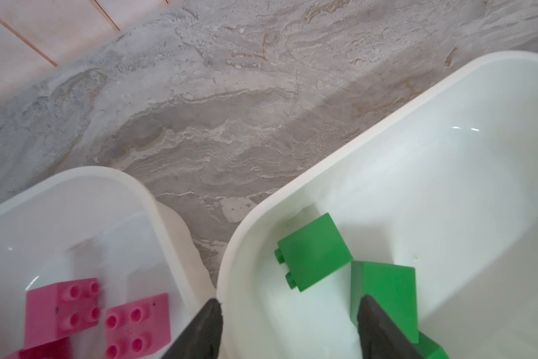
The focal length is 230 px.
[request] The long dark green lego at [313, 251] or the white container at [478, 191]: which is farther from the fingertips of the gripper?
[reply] The white container
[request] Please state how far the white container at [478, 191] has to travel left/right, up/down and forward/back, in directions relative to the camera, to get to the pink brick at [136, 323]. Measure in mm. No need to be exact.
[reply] 248 mm left, then 77 mm down, then 35 mm back
